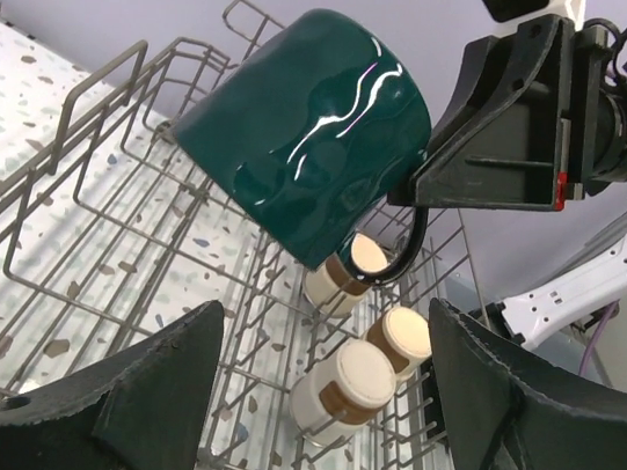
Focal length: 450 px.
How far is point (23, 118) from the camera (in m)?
0.527
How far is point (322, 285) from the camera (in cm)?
53.8
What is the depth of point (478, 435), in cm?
9.6
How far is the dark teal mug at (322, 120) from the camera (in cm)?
17.0
